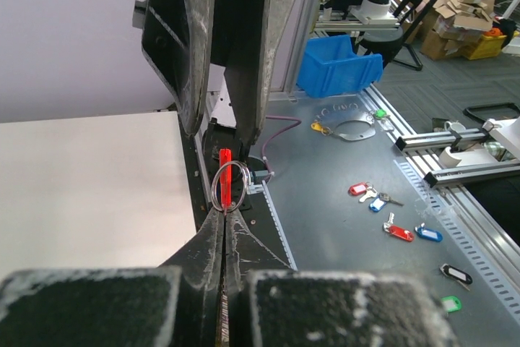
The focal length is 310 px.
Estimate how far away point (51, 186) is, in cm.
63.1
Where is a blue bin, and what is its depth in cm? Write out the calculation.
Location: (336, 72)
Opposite edges: (299, 70), (381, 60)
Size in the image = sqrt((381 - 299)^2 + (70 - 60)^2) = 83 px
Real size ≈ 23.7 cm
Depth = focal length * real size / size in the image = 310 * 23.7 / 83 = 88.5 cm
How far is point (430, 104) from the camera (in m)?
2.449
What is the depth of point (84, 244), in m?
0.553
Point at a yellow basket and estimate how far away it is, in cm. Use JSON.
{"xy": [484, 48], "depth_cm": 290.4}
